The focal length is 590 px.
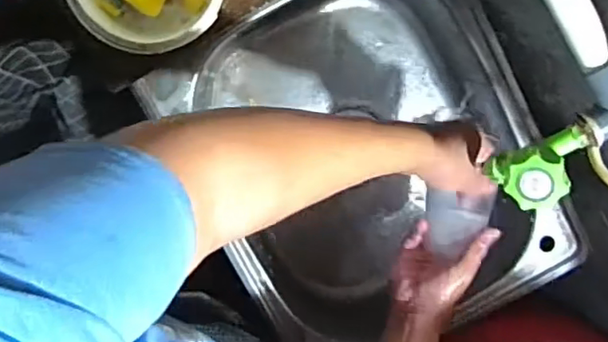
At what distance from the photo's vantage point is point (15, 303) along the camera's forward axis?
0.601 ft

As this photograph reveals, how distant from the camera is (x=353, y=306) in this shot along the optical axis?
81.3cm

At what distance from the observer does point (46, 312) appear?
19.4 cm

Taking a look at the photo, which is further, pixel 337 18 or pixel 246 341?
pixel 337 18

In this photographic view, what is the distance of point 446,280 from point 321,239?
0.748ft

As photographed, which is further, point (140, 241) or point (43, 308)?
point (140, 241)

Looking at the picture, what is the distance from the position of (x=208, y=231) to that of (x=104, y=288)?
123 millimetres

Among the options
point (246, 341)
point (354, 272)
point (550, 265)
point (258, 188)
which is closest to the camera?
point (258, 188)

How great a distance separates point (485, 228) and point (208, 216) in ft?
1.28

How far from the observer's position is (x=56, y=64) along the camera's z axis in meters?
0.82

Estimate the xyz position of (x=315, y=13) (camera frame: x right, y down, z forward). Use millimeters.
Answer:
(16, -211, 786)

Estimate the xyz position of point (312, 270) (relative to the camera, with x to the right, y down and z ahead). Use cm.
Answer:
(1.2, 13.5, 82.3)

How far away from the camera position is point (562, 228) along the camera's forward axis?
2.372 feet

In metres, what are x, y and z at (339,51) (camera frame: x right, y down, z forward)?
(0.050, -0.165, 0.810)

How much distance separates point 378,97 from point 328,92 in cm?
7.2

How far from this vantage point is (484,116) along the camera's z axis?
0.75 meters

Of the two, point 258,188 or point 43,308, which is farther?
point 258,188

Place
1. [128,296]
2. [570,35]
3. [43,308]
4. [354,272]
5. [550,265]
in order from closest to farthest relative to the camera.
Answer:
[43,308], [128,296], [570,35], [550,265], [354,272]

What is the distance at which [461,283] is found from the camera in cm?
63.4

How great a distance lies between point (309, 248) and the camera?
0.82 metres

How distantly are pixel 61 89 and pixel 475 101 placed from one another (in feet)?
1.95

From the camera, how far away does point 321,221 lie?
32.39 inches

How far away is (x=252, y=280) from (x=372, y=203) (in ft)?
0.67
